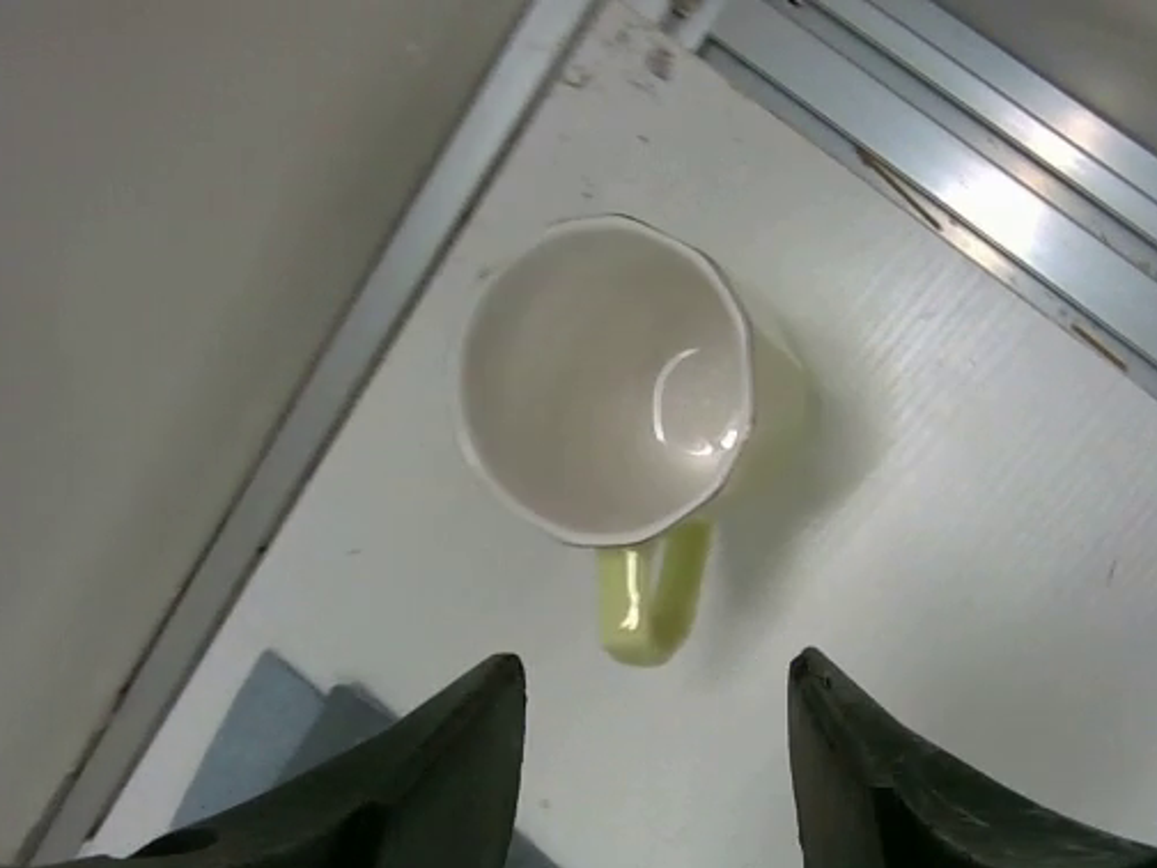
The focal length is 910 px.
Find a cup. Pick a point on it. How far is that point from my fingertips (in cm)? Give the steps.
Where the fingertips would meet: at (654, 675), depth ≈ 14.9 cm
Cup: at (623, 357), depth ≈ 28.1 cm
Forward = object depth − fingertip depth = 28.1 − 14.9 = 13.2 cm
Right of the fingertips ≈ -1.4 cm
Down from the fingertips ≈ -8.1 cm
Straight-line distance = √(forward² + right² + down²) = √(13.2² + (-1.4)² + (-8.1)²) = 15.6 cm
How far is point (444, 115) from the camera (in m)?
0.364
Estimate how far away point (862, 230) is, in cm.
32.0
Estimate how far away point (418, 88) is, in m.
0.345
